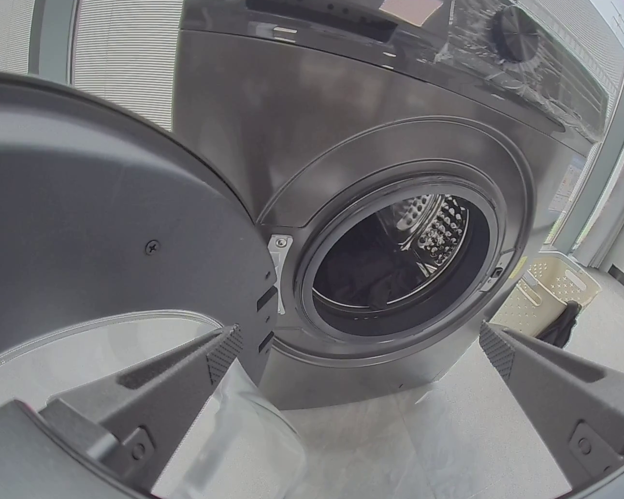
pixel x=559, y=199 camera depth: 29.0 centimetres
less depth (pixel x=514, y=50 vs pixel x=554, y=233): Pixel x=514, y=50
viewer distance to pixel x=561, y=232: 135.7 centimetres
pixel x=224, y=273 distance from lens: 16.7 centimetres
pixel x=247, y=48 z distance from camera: 15.0 centimetres
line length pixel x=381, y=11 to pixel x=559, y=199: 41.4 centimetres
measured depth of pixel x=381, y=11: 12.9 centimetres
